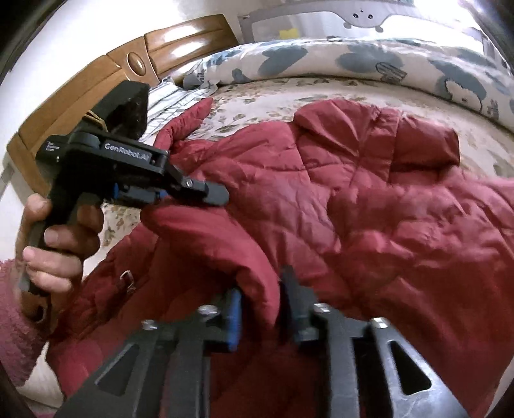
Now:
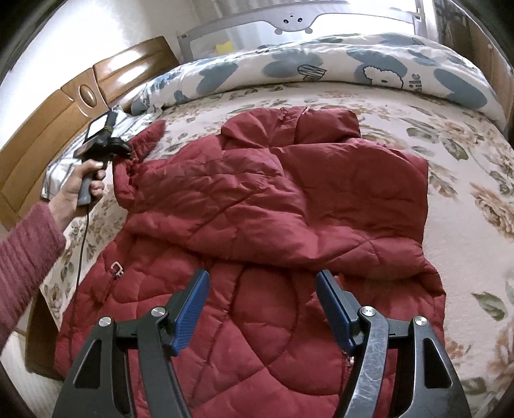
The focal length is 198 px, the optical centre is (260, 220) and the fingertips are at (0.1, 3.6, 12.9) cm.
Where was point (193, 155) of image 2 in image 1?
[255, 142]
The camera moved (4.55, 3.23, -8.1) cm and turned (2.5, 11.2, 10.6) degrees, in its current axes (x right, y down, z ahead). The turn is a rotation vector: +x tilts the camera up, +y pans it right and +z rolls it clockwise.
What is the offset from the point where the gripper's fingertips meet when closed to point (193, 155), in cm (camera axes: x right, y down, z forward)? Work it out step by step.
In image 1: (255, 142)
Lens distortion: small
Without the rotation = (255, 142) rotated by (-2.5, -11.2, -10.6) degrees = (202, 155)
Shift in x = 202 - 193 = 9 px, too small to triangulate
Depth by eye: about 31.4 cm
Right of the camera: about -11.5 cm
Down from the camera: about -11.1 cm
From the fingertips = (right, down, depth) - fingertips = (-11.5, -11.1, 31.4) - (0.1, 3.6, 12.9) = (-11.6, -14.7, 18.5) cm
Would the fingertips close on that exact spot? no
